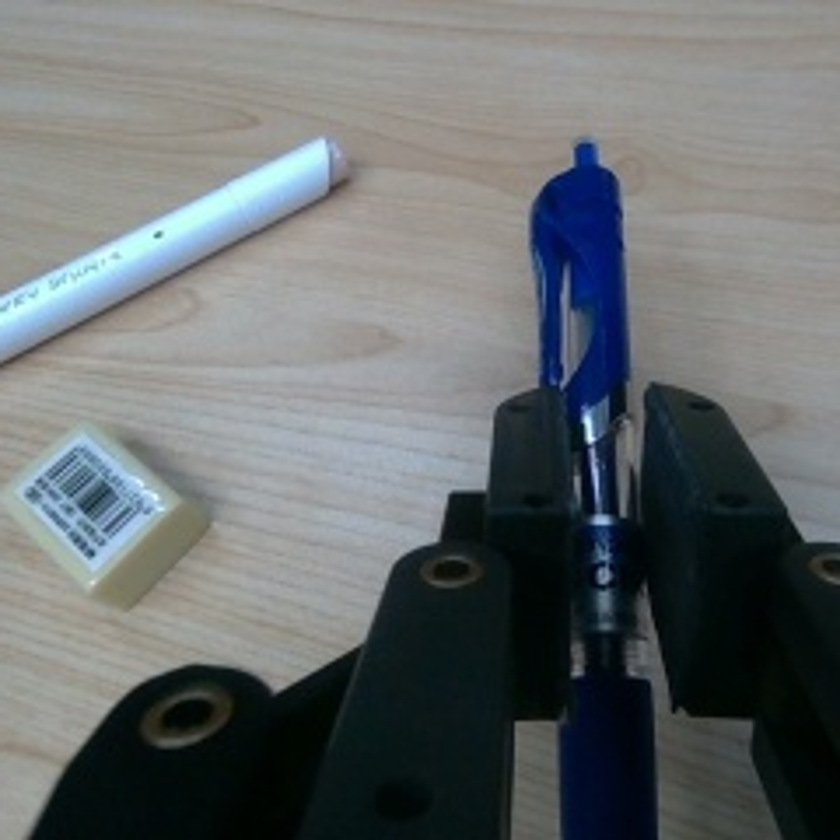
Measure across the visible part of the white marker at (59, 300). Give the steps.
Physical size ~ 1.2 cm
Opposite edges: (47, 275), (72, 325)
Size in the image = sqrt((72 - 47)**2 + (325 - 275)**2) = 56 px
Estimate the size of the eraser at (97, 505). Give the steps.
Physical size ~ 3.3 cm
Opposite edges: (47, 455), (164, 571)
Size in the image = sqrt((164 - 47)**2 + (571 - 455)**2) = 165 px
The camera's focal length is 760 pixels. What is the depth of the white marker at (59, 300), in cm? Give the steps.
Depth = focal length * physical size / size in the image = 760 * 1.2 / 56 = 16.3 cm
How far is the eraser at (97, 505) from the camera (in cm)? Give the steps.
Depth = focal length * physical size / size in the image = 760 * 3.3 / 165 = 15.2 cm
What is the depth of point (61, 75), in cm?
23.4
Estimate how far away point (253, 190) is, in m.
0.181
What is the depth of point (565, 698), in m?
0.080
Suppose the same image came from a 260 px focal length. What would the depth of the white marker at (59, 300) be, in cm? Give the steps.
Depth = focal length * physical size / size in the image = 260 * 1.2 / 56 = 5.6 cm
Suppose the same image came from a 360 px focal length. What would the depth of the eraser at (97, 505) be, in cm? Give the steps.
Depth = focal length * physical size / size in the image = 360 * 3.3 / 165 = 7.2 cm
